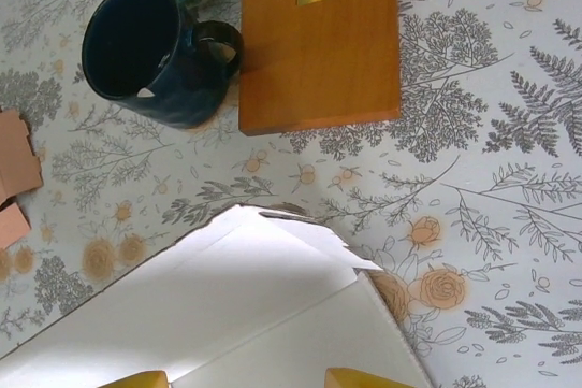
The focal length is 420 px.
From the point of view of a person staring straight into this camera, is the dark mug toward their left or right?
Right
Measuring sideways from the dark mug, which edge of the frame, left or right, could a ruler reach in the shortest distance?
Left
